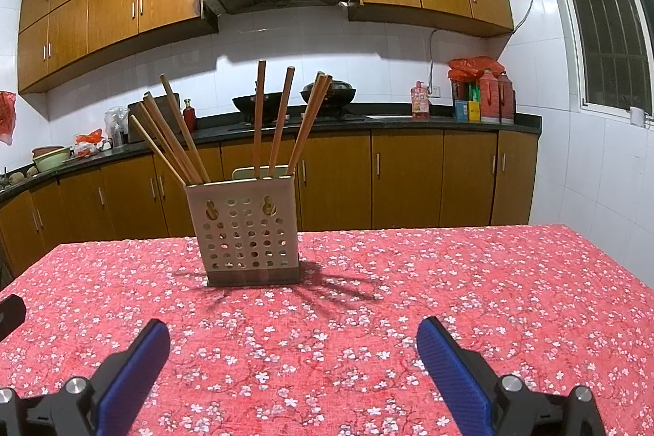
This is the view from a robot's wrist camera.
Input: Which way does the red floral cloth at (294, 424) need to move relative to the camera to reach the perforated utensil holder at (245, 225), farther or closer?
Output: Farther.
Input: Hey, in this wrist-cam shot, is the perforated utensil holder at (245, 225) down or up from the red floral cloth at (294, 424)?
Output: Up.
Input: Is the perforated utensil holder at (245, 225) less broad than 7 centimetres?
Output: Nope.
